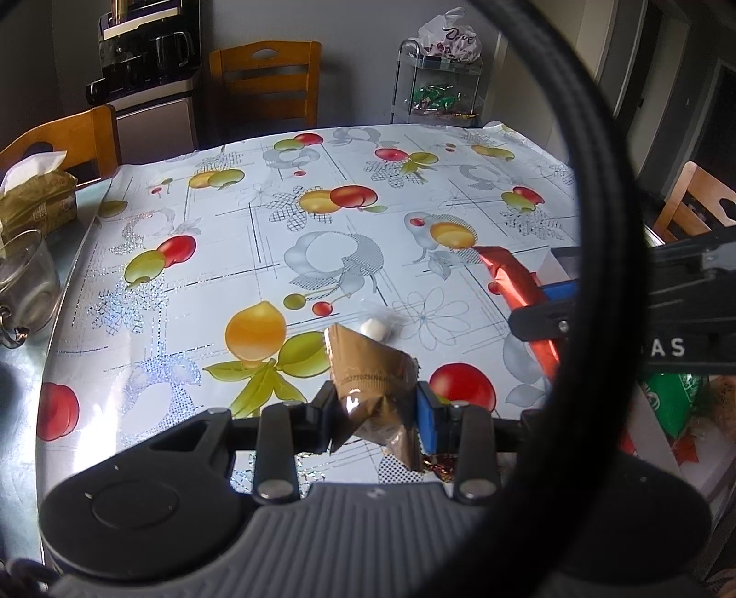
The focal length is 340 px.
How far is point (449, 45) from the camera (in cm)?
101.7
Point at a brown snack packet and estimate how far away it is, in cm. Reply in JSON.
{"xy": [374, 376], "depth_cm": 13.6}
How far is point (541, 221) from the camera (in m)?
0.43
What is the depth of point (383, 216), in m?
0.40
